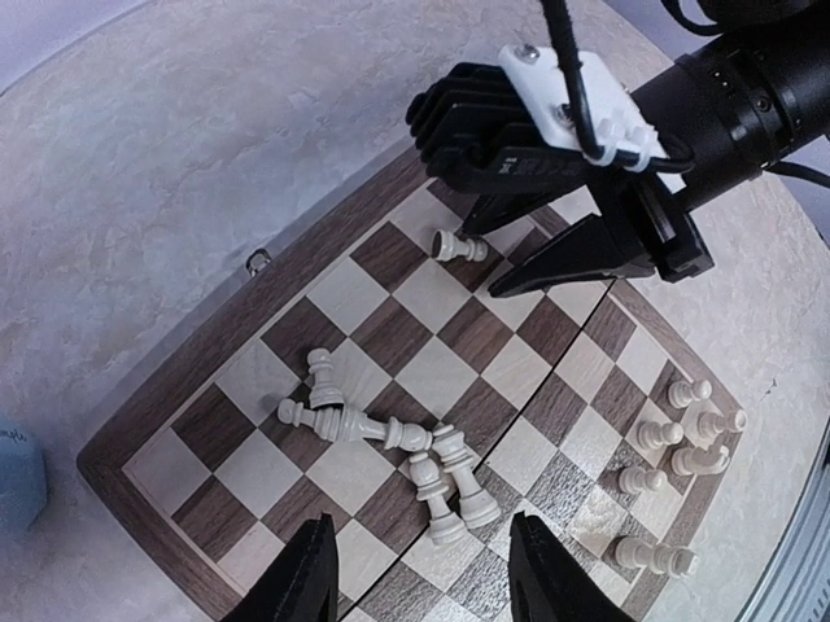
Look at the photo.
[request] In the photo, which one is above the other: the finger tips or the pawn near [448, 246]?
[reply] the pawn near [448, 246]
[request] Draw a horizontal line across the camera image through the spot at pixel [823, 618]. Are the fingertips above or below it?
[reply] above
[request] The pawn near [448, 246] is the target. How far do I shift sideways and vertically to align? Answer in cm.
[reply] right 1.5, up 1.6
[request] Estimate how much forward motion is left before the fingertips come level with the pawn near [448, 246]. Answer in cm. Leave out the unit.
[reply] 15.8
